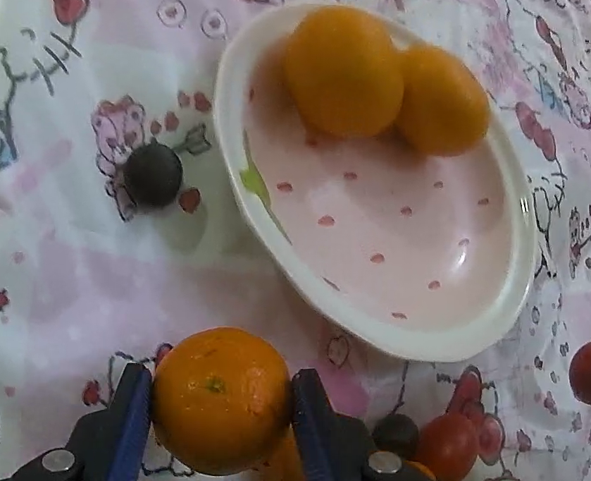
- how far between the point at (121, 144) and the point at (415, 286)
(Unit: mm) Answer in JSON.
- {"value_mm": 152}
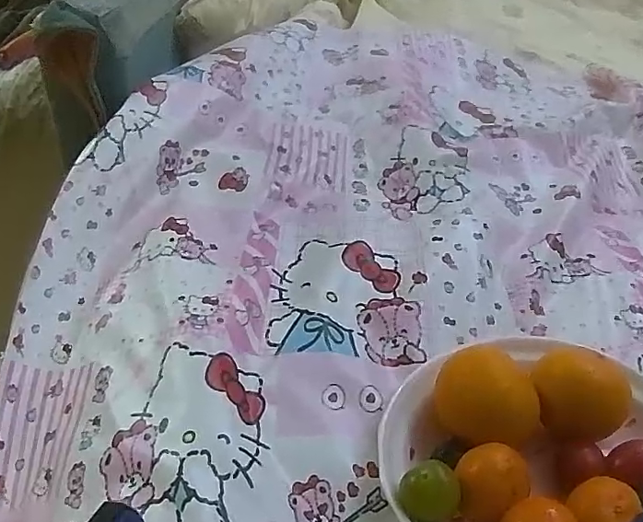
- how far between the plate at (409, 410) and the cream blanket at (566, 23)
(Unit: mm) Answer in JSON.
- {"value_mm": 1146}
